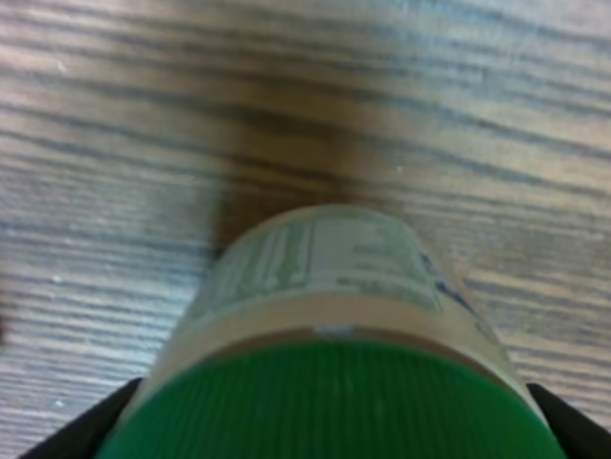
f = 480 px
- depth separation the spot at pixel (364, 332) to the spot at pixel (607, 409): 6 cm
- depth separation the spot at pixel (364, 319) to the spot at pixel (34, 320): 6 cm
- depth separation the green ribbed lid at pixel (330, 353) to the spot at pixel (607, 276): 5 cm
